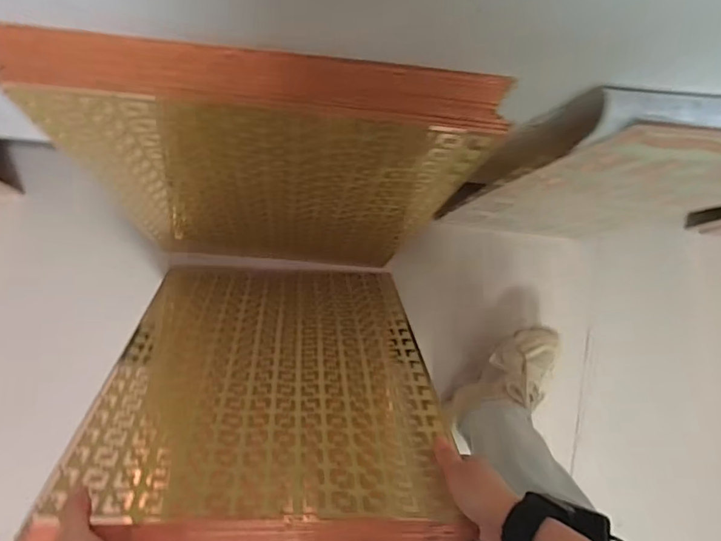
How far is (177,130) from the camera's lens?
40.3 cm

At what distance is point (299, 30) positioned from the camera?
3.394ft

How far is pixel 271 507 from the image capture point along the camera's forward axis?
41.0 cm

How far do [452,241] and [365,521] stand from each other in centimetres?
59.9

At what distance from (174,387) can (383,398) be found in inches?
9.84

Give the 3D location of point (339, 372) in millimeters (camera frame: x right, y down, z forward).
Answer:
(-27, 130, 591)

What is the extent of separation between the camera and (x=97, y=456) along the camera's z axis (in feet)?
1.422

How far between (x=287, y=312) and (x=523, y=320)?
0.477 m

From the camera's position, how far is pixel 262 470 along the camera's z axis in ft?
1.454

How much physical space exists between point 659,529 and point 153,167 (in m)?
1.861

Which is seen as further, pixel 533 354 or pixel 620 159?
pixel 533 354

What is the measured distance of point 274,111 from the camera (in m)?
0.375

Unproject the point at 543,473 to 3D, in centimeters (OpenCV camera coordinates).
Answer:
(24.0, 26.8, 62.4)

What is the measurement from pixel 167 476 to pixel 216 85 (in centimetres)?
35.2

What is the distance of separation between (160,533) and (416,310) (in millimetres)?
671

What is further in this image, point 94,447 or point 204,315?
point 204,315

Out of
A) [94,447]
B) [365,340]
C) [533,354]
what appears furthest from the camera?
[533,354]

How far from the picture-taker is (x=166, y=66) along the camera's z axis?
0.337 meters

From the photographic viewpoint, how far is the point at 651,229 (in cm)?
90.0

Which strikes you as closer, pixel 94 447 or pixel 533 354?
pixel 94 447

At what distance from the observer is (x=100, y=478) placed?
0.412 m

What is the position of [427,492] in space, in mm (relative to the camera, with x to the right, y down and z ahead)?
(62, 209, 437)

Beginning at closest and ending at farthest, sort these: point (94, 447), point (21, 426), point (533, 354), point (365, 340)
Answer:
point (94, 447) < point (365, 340) < point (533, 354) < point (21, 426)
